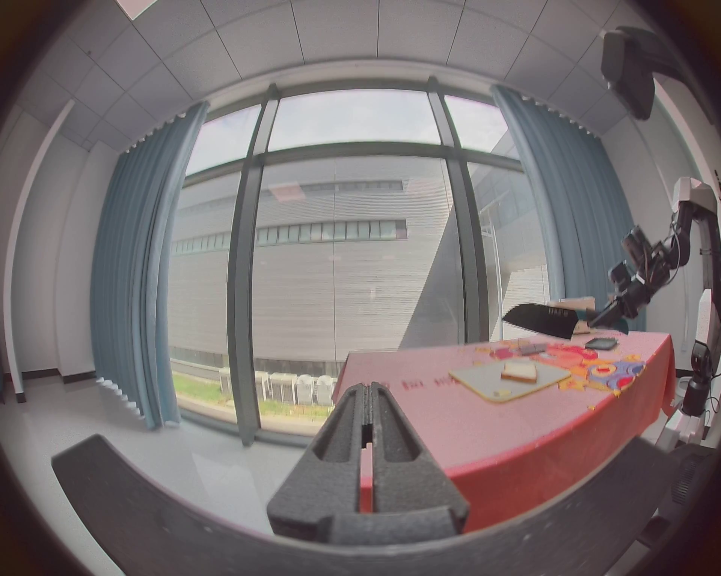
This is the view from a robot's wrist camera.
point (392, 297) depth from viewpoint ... 118.9 cm
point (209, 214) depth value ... 120.0 cm
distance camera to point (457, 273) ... 118.4 cm
